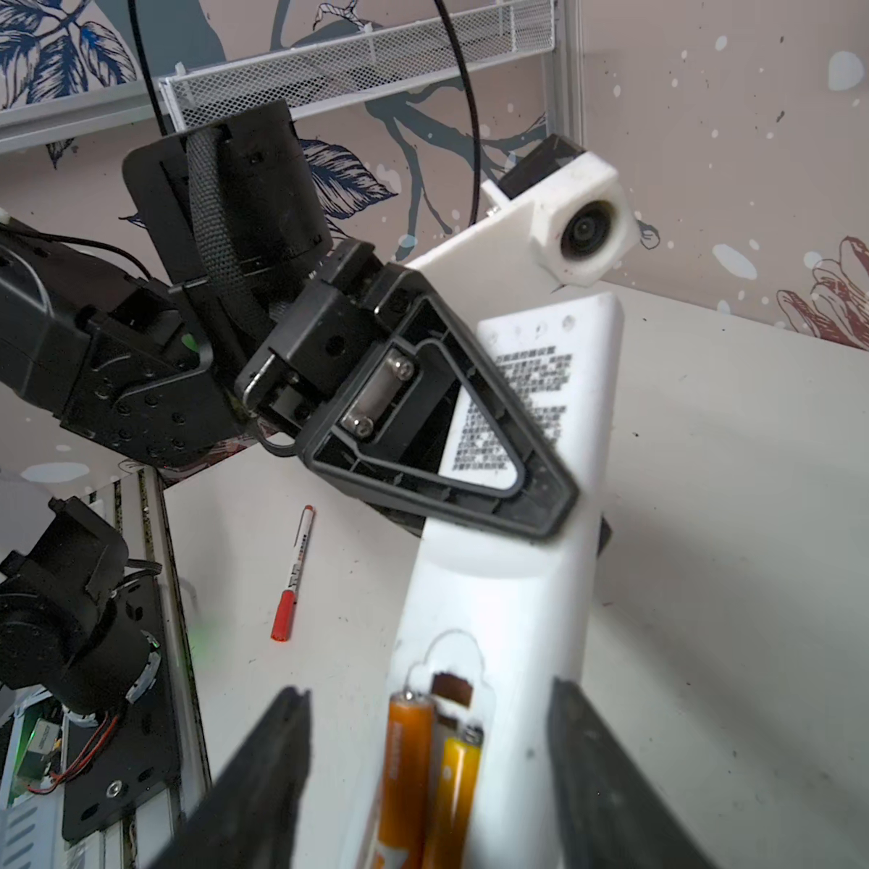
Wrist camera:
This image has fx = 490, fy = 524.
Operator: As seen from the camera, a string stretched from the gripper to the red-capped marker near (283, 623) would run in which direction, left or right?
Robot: Left.
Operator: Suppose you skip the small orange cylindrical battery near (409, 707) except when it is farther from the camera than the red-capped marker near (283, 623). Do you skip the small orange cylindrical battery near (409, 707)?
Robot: Yes.
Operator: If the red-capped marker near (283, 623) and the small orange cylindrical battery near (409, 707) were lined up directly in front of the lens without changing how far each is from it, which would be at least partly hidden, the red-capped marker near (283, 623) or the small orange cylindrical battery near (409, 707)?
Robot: The red-capped marker.
